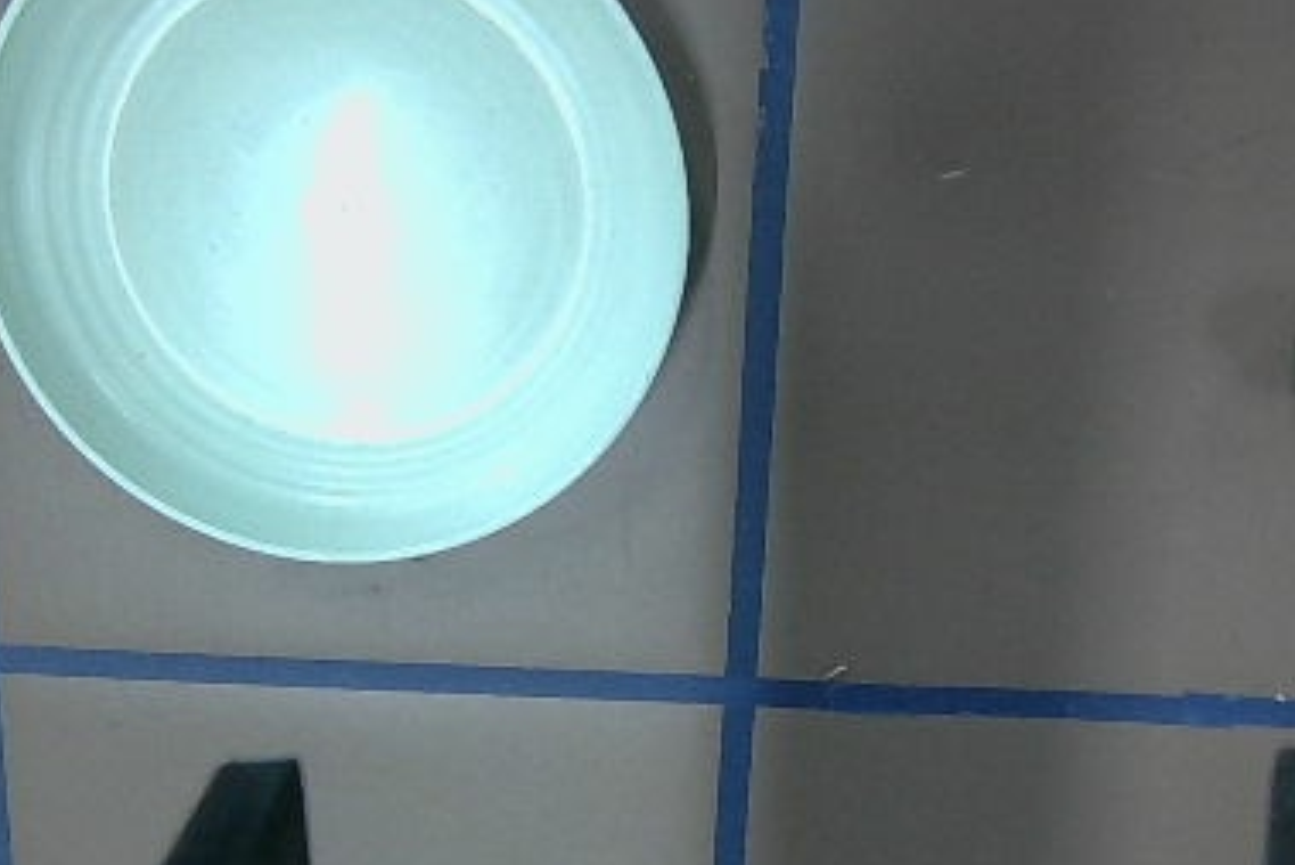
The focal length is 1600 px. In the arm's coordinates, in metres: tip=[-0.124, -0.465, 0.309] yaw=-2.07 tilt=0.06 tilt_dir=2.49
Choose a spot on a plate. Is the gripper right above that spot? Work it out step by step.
Plate: pixel (326, 182)
Where the gripper would land: (742, 253)
Gap right in the image ≈ -0.116 m
Gap up in the image ≈ 0.022 m
Image right, in the arm's axes = (cos(yaw), sin(yaw)) = (cos(-2.07), sin(-2.07)) = (-0.479, -0.878)
Image up, in the arm's axes = (-sin(yaw), cos(yaw)) = (0.878, -0.479)
Move = gap right × image right + gap up × image up = -0.116 × (-0.479, -0.878) + 0.022 × (0.878, -0.479) = (0.075, 0.091) m
Goal = tip + move = (-0.124, -0.465) + (0.075, 0.091) = (-0.049, -0.374) m
Length of the move = √(0.075² + 0.091²) = 0.118 m
Lined up (within 0.02 m)? 0.118 ≥ 0.02, so no
